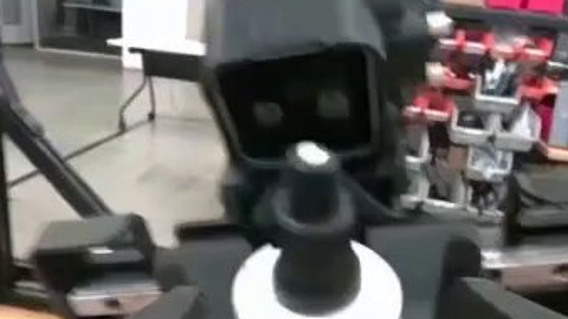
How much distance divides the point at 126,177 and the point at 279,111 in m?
3.438

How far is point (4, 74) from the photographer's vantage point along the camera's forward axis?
1.728 ft

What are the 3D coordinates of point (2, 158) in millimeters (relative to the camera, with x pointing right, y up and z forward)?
(-282, 0, 543)

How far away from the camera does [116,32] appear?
17.059ft

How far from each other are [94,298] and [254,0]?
10.1 centimetres

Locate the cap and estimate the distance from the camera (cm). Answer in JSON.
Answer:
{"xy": [316, 296], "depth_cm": 9.1}

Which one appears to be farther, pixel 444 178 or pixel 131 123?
pixel 131 123

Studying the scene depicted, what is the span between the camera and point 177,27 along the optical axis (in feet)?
16.487

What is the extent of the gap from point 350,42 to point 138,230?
0.278 feet

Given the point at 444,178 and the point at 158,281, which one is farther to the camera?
the point at 444,178

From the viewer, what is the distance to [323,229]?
0.088 metres

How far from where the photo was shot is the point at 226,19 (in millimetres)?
148

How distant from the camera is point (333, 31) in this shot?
0.462 ft

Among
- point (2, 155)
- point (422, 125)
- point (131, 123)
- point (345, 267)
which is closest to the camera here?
point (345, 267)

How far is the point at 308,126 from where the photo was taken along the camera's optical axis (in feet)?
0.528

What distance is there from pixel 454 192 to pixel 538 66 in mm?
532

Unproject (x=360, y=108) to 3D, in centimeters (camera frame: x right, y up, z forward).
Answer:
(2.2, 1.4, 15.6)

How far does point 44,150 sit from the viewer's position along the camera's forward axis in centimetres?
53.1
